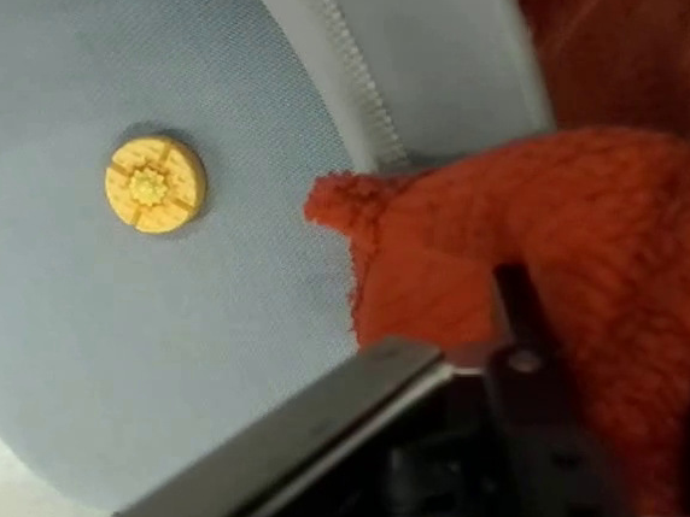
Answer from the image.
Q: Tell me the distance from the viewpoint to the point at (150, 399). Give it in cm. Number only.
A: 72.7
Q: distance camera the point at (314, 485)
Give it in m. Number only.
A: 0.103
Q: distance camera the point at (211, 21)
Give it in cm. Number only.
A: 64.0
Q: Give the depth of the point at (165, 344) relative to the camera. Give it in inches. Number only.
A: 28.0
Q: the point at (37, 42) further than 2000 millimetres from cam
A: no
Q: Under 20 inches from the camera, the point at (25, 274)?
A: no
